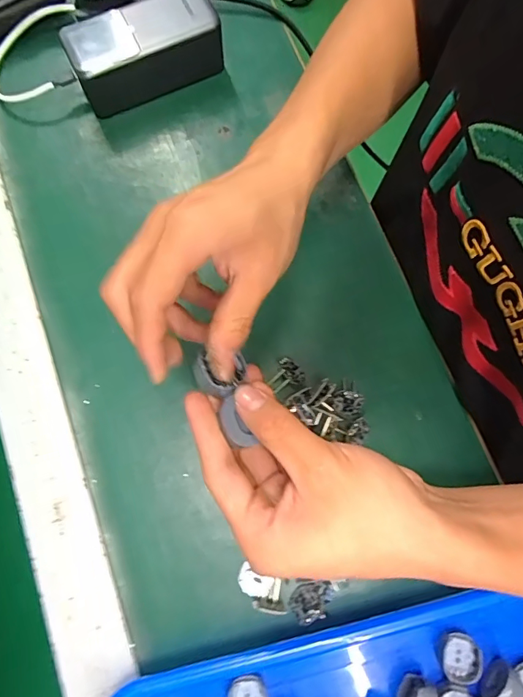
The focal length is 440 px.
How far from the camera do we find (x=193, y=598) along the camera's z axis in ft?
1.072

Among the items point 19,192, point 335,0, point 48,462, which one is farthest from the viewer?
point 335,0

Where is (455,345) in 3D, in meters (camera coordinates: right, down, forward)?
(0.147, -0.003, 0.336)

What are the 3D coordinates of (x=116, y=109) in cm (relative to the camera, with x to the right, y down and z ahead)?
(-13.2, -21.8, 39.8)

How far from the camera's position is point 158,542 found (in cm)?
33.4

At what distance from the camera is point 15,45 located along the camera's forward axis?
15.85 inches

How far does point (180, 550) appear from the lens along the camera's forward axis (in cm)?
33.4

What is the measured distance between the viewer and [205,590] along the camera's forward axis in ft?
1.076

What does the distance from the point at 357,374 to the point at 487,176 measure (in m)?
0.181

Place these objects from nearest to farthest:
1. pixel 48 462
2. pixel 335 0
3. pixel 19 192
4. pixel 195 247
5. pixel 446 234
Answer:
pixel 195 247 < pixel 446 234 < pixel 48 462 < pixel 19 192 < pixel 335 0

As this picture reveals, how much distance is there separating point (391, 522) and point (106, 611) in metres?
0.235

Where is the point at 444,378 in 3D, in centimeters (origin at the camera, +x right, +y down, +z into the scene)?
(14.7, 2.4, 35.8)

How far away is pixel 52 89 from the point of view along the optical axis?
1.272ft

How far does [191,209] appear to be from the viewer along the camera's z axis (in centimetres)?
20.7

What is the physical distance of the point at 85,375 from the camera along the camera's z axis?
1.166 feet

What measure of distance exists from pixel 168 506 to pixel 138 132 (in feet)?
1.077

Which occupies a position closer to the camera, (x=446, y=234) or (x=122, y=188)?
(x=446, y=234)

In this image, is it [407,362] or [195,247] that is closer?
[195,247]

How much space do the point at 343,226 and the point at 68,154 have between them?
0.253 meters

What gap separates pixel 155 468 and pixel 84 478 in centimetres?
5.4

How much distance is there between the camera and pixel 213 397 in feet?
0.793

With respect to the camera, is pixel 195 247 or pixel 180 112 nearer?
pixel 195 247

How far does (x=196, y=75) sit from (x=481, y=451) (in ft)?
1.334
